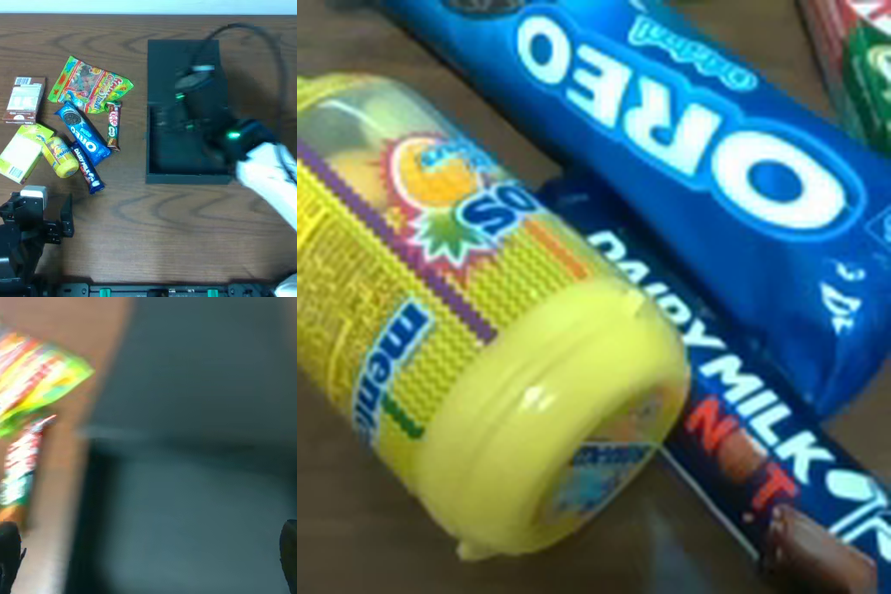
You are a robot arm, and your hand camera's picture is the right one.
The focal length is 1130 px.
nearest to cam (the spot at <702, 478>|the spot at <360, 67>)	the spot at <702, 478>
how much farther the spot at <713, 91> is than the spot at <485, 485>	6.8 cm
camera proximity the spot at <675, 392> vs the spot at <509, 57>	the spot at <675, 392>
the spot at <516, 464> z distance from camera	18.2 cm
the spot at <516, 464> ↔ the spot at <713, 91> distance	10.8 cm
